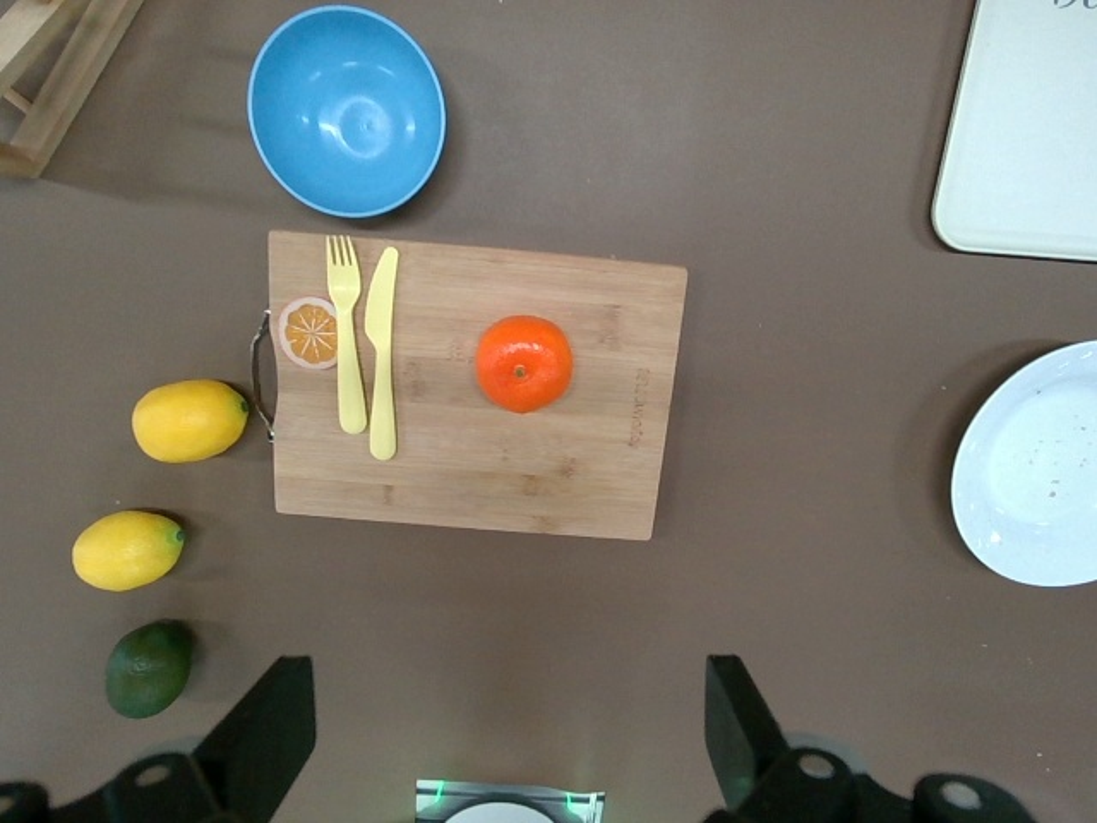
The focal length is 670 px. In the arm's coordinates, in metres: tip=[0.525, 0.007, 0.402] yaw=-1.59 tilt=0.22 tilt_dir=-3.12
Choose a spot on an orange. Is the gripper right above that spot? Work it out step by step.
Orange: pixel (523, 364)
Going straight down, the gripper lands at: (534, 365)
Error right in the image ≈ -0.008 m
Error up in the image ≈ 0.002 m
Image right, in the arm's axes = (cos(yaw), sin(yaw)) = (cos(-1.59), sin(-1.59)) = (-0.019, -1.000)
Image up, in the arm's axes = (-sin(yaw), cos(yaw)) = (1.000, -0.019)
Move = error right × image right + error up × image up = -0.008 × (-0.019, -1.000) + 0.002 × (1.000, -0.019) = (0.002, 0.008) m
Goal = tip + move = (0.525, 0.007) + (0.002, 0.008) = (0.527, 0.015) m
Distance to move = √(0.002² + 0.008²) = 0.008 m
Lined up (within 0.02 m)? 0.008 < 0.02, so yes
